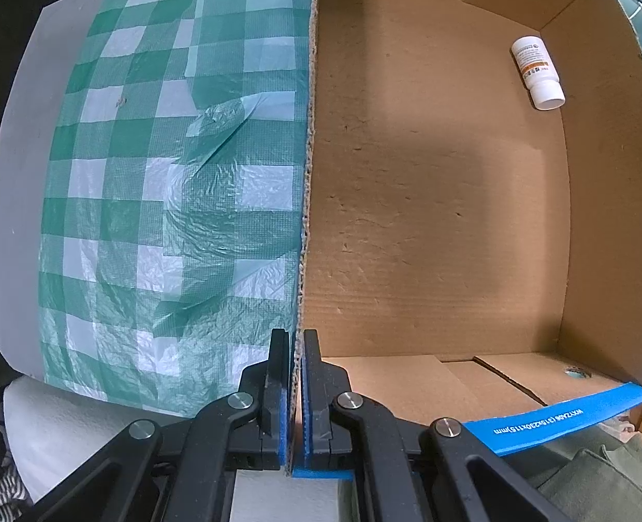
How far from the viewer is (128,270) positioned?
18.6 cm

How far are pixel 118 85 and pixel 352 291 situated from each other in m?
0.229

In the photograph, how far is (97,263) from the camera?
0.603 ft

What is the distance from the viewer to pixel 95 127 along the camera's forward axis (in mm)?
178

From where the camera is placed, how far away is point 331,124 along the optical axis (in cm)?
18.9

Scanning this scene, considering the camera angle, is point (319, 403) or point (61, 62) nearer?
point (319, 403)

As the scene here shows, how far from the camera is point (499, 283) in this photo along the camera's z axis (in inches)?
7.96

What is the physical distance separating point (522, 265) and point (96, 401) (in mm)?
349

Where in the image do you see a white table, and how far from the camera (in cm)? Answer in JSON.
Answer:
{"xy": [23, 165], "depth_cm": 17.3}

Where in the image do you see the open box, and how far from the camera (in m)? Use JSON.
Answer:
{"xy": [422, 217], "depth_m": 0.196}

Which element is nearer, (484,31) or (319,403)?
(319,403)

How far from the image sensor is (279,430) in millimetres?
73

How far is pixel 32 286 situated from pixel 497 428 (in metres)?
0.315

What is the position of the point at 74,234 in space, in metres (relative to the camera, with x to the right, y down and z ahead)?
(-0.179, -0.019, 0.181)

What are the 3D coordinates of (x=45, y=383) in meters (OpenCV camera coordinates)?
(-0.243, 0.114, 0.187)

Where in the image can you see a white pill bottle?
(538,72)

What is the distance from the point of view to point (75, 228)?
0.594ft

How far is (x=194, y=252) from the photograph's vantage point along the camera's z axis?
7.41 inches

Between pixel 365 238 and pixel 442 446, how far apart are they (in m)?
0.143
